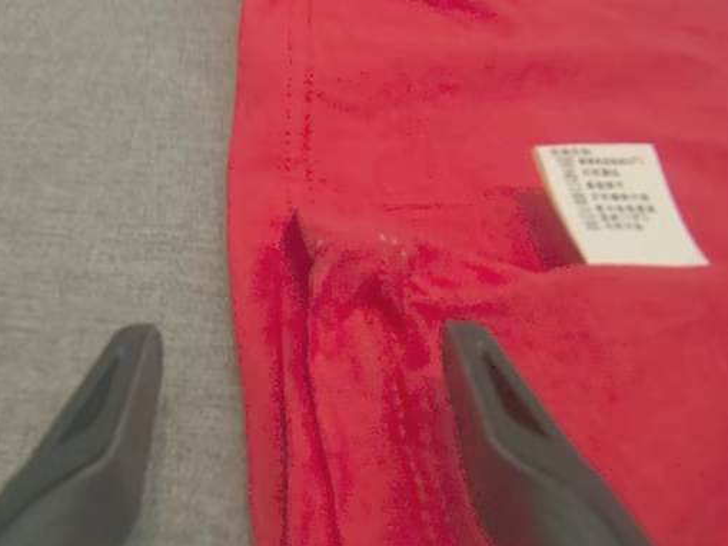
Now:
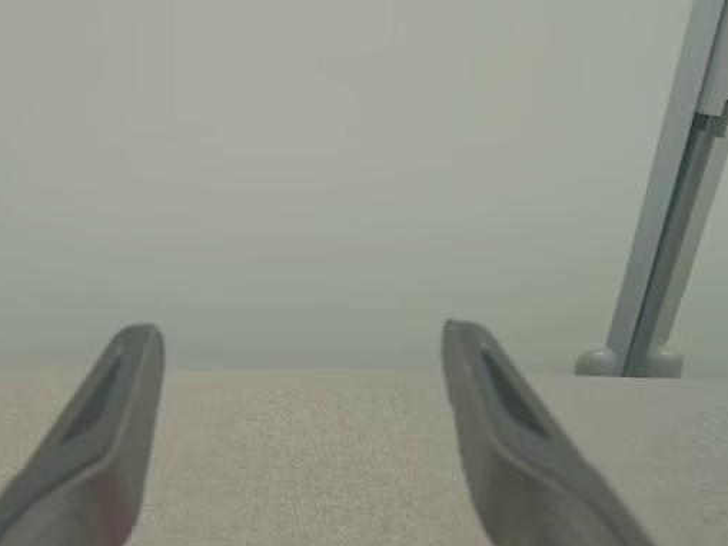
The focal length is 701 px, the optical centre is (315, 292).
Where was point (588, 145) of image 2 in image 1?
out of view
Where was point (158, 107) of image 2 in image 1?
out of view
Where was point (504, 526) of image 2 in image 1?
on the gripper
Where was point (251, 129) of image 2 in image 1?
out of view
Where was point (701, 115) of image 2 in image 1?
out of view
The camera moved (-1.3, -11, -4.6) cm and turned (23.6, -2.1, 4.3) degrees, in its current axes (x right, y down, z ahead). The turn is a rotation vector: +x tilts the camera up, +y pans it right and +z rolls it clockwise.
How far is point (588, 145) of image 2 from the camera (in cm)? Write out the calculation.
Match in image 1: out of view, so can't triangulate
Estimated depth: about 66.5 cm
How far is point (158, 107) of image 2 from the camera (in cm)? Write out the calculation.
Match in image 1: out of view, so can't triangulate
Estimated depth: about 62.9 cm
